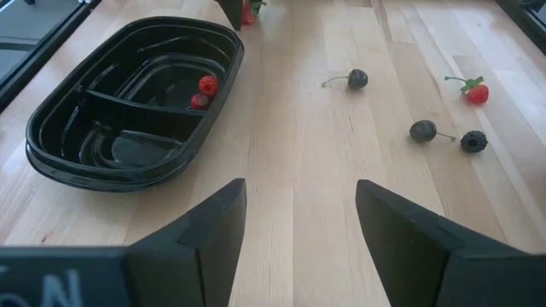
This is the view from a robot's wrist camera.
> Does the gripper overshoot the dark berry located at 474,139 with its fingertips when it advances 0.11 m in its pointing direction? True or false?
False
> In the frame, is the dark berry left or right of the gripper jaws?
right
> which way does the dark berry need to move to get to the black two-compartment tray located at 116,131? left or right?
left
